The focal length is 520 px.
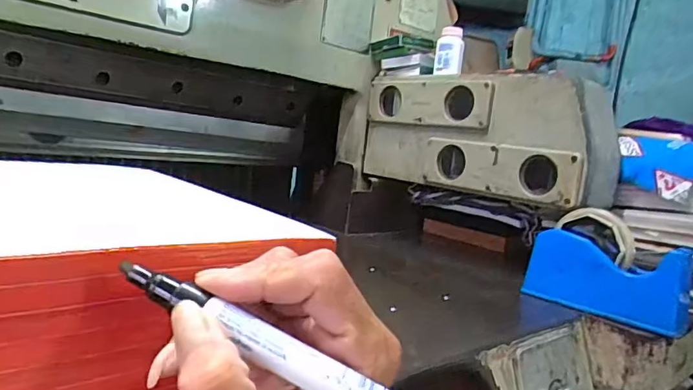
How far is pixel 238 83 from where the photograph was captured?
0.799 m

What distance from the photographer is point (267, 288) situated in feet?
0.626

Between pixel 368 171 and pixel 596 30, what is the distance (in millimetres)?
1205

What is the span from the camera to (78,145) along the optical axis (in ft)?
2.415

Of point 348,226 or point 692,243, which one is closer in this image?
point 692,243

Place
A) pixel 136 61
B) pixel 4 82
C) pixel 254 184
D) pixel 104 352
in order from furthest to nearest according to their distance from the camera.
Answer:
1. pixel 254 184
2. pixel 136 61
3. pixel 4 82
4. pixel 104 352

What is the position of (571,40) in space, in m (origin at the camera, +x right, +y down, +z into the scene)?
(0.734, -0.504, 1.679)

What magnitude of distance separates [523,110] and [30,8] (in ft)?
1.954

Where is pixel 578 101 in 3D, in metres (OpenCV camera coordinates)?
(0.284, -0.115, 0.630)

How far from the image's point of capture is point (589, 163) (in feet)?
2.031

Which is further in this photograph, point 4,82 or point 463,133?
point 463,133

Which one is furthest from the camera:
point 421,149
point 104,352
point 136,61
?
point 421,149

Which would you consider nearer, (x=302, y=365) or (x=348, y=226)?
(x=302, y=365)

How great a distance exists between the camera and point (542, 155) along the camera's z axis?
65.5cm

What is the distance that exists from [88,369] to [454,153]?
630 millimetres

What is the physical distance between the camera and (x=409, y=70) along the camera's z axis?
85.7 cm

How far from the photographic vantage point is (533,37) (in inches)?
66.87

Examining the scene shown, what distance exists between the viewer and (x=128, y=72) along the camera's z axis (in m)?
0.693

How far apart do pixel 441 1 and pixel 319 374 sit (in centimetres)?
93.0

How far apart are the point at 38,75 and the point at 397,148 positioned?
20.36 inches

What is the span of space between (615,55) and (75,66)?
1.680 m

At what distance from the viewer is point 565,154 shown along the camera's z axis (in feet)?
2.064

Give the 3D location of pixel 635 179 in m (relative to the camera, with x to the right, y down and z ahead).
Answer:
(0.377, -0.020, 0.673)
